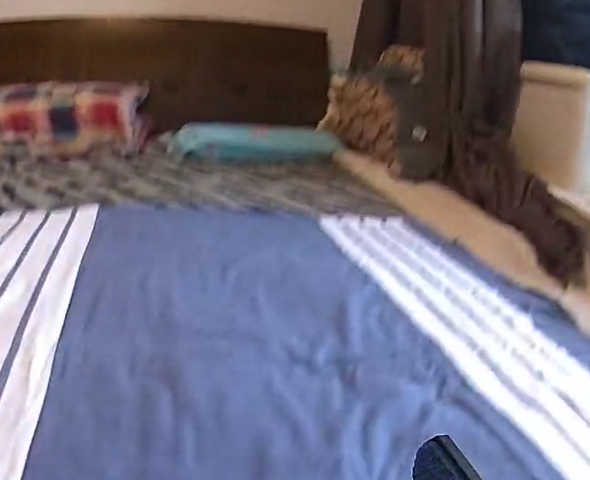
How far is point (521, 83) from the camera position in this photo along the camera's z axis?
56.70 inches

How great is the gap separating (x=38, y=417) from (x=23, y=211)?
747 millimetres

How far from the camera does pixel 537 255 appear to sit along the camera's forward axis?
47.13 inches

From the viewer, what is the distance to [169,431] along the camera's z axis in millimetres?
409

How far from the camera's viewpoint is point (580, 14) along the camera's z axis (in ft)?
4.374

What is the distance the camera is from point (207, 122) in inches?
79.58

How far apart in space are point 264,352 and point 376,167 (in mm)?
1299

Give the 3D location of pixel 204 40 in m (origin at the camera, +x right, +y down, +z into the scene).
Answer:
(-0.320, -0.772, 1.965)

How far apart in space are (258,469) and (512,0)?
4.767ft

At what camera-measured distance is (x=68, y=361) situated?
0.496 m

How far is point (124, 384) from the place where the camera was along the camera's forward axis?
472 millimetres

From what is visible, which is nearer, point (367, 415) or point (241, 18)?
point (367, 415)

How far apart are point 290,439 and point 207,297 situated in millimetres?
301

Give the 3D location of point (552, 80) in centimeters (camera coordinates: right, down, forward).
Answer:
(70.7, -43.5, 130.5)

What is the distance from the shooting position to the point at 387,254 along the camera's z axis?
38.45 inches

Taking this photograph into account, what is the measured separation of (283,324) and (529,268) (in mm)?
735

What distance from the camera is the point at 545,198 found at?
121.5 centimetres

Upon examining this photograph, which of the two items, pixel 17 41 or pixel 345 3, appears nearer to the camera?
pixel 17 41

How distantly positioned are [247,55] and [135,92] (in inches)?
17.97

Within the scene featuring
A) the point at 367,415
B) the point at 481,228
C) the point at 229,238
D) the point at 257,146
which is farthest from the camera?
the point at 257,146

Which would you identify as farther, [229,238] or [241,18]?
[241,18]

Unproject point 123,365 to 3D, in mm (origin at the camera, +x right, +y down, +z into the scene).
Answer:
(-168, 123, 506)

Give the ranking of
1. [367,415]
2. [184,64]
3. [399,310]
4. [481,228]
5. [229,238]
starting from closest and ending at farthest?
[367,415]
[399,310]
[229,238]
[481,228]
[184,64]
